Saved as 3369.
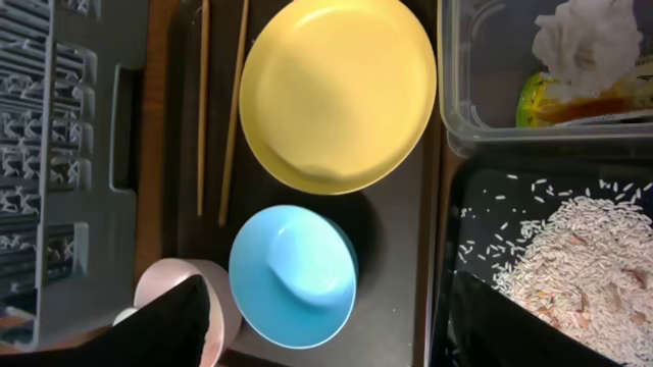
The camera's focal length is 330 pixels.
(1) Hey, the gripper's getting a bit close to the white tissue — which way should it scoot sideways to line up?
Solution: right
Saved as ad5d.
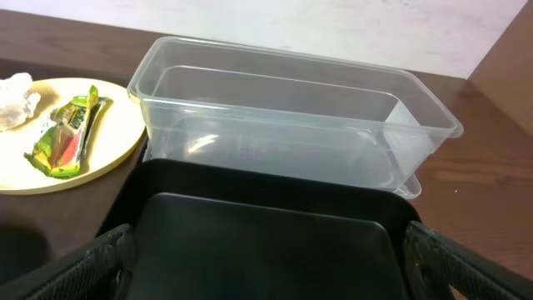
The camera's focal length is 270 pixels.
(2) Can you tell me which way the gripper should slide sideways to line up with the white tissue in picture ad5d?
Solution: left
